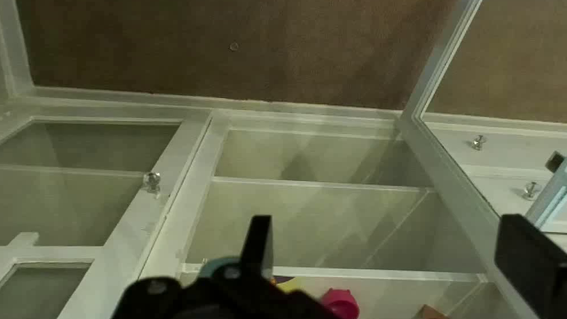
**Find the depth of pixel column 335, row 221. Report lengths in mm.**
Roughly 747 mm from the viewpoint.

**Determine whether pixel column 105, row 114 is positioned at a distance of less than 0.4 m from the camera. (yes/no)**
no

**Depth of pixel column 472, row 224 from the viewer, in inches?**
Approximately 23.2 in.

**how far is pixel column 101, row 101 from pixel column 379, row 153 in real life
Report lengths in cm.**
Around 64.0 cm.

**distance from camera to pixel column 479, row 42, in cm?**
89.7 cm, roughly.

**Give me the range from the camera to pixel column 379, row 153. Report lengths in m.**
Estimated at 0.918 m.

